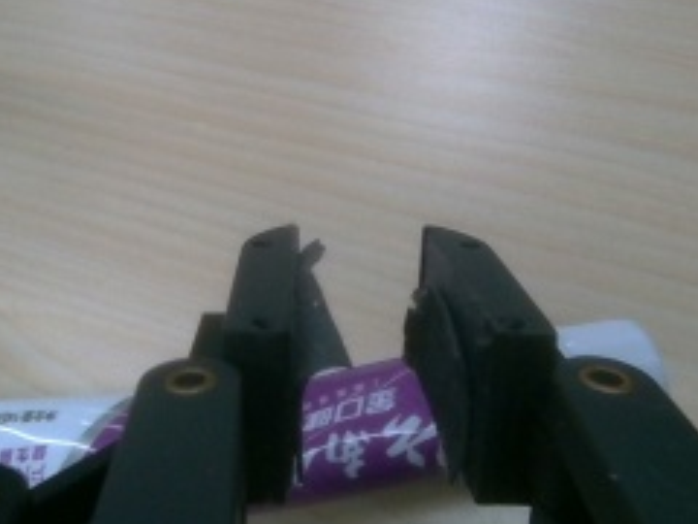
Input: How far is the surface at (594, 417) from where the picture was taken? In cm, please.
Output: 6.7
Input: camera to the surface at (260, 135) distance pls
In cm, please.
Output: 22.8
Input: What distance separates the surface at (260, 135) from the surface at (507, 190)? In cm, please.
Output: 8.9
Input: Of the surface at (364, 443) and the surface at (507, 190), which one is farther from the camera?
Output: surface at (507, 190)
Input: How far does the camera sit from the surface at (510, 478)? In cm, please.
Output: 7.8
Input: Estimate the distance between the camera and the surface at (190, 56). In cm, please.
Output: 25.4
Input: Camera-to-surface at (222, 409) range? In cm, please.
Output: 6.6
